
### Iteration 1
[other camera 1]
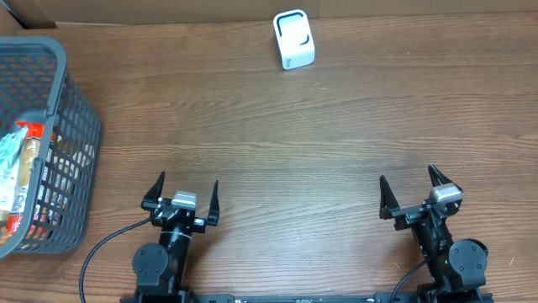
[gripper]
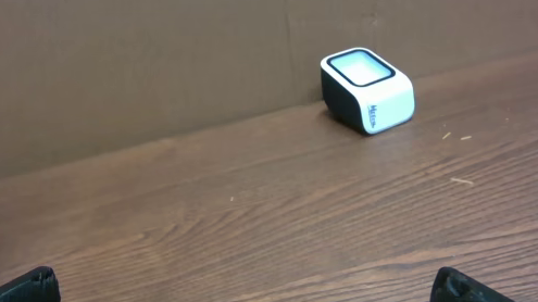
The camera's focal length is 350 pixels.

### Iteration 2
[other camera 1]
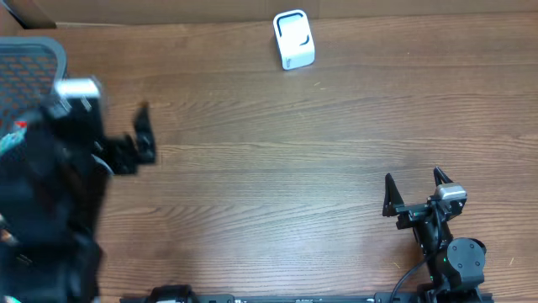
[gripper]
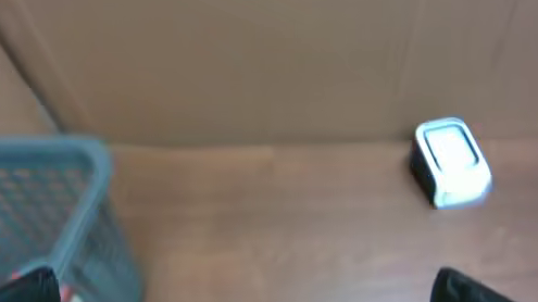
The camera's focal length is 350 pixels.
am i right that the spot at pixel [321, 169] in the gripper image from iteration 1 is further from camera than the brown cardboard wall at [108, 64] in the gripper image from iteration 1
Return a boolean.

False

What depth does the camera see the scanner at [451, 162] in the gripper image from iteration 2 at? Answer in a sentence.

I'd say 62.0 cm.

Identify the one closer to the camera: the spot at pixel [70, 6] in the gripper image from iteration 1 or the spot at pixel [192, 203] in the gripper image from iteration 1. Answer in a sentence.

That would be the spot at pixel [192, 203] in the gripper image from iteration 1.

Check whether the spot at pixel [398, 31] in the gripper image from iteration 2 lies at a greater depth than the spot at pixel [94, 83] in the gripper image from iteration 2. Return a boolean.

False

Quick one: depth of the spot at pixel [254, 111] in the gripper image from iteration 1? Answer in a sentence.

Its depth is about 64.6 cm.

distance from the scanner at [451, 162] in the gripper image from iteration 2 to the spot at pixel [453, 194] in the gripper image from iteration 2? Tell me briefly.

Looks like 5.7 cm.

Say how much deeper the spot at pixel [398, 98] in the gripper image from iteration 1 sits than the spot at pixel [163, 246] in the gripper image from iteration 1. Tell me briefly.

13.1 cm, approximately.

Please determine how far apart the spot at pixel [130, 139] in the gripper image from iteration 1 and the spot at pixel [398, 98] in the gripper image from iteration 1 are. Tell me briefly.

Somewhere around 45.0 cm.

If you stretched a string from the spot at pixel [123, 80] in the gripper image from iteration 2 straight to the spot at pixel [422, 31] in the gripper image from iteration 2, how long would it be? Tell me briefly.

Approximately 54.0 cm.

